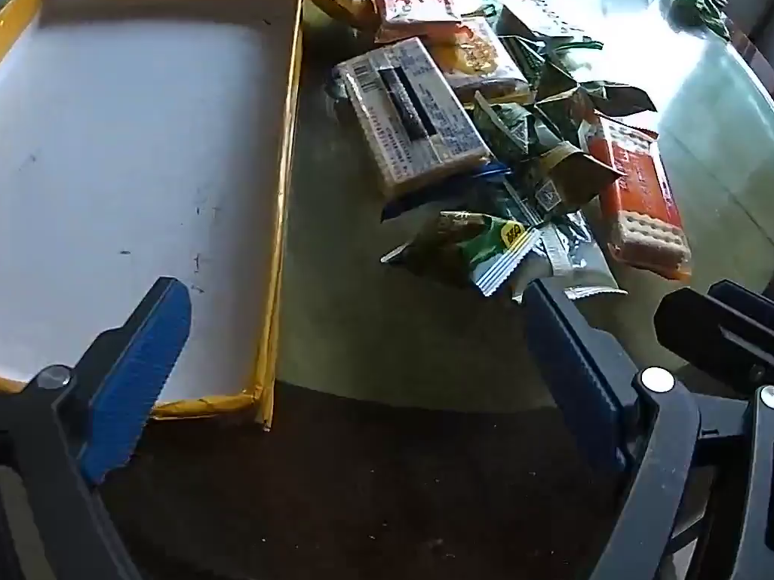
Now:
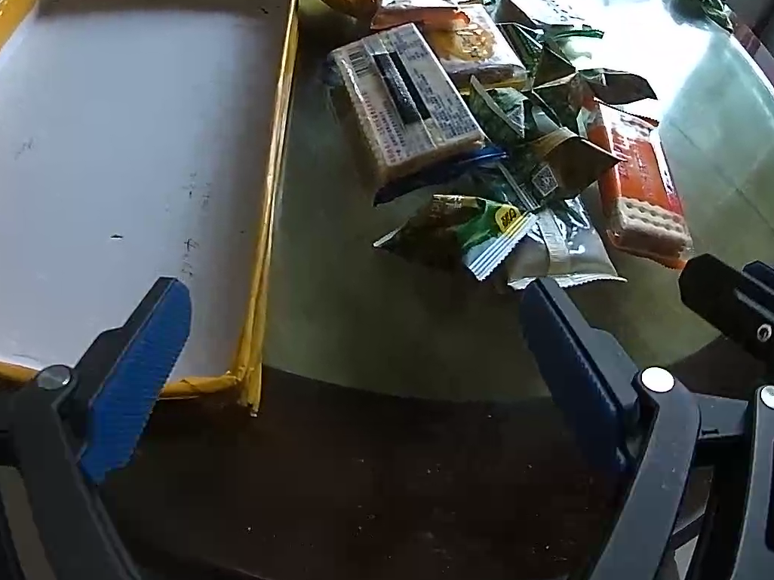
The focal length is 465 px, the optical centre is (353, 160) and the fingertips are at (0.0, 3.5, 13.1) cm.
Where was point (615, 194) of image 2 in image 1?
[616, 208]
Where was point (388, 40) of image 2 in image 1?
[393, 54]
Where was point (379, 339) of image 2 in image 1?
[388, 352]
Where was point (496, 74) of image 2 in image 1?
[499, 88]
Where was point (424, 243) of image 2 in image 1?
[432, 258]
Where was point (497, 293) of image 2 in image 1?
[503, 307]
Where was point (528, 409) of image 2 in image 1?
[533, 419]
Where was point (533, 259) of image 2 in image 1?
[537, 273]
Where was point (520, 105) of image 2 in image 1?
[523, 121]
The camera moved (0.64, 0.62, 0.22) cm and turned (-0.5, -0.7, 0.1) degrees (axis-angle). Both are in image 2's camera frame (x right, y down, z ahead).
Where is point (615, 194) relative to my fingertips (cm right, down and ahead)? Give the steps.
Match in image 1: (616, 208)
Lens distortion: too large to triangulate
Depth by eye ≈ 23.0 cm
Right of the camera ≈ 14.7 cm
Down from the camera ≈ 1.9 cm
From the fingertips = (right, down, depth) − fingertips = (14.7, 1.9, 23.0) − (0.0, 3.5, 13.1) = (14.7, -1.6, 9.9) cm
Is that point where the fingertips would close? no
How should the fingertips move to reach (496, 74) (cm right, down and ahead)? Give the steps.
Match in image 1: (499, 88)
Lens distortion: small
Corrected for the turn = (499, 88) rotated by (0.5, 0.7, -0.1) degrees = (505, 83)
Shift in x = 505 − 496 = 9 px, too small to triangulate
Depth by eye ≈ 28.4 cm
Right of the camera ≈ 9.1 cm
Down from the camera ≈ -5.5 cm
From the fingertips = (right, down, depth) − fingertips = (9.1, -5.5, 28.4) − (0.0, 3.5, 13.1) = (9.1, -9.0, 15.3) cm
Is that point where the fingertips would close? no
